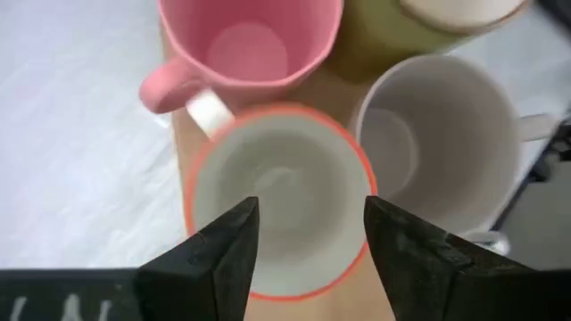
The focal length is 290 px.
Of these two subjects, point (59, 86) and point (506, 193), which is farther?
point (59, 86)

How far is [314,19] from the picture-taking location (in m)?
0.167

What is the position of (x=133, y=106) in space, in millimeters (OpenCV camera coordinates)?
(-192, -70, 356)

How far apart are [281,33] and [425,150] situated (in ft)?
0.476

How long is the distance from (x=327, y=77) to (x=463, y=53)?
31.5 cm

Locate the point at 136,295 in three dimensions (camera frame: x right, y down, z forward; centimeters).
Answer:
(-1.8, 1.6, 3.5)

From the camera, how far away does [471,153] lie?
18.6 cm

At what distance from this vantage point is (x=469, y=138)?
18.6cm

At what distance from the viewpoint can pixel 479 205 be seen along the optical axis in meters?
0.173

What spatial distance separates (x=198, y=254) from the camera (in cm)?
6.4

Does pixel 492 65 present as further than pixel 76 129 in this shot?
Yes

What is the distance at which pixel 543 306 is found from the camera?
0.133 feet

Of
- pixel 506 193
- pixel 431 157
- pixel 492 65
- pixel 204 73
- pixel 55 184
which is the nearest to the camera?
pixel 204 73

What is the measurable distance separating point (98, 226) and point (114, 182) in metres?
0.056

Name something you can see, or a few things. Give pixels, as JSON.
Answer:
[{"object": "white mug", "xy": [281, 193]}]

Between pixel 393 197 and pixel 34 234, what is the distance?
402mm

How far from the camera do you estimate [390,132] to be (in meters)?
0.246

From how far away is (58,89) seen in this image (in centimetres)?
34.3
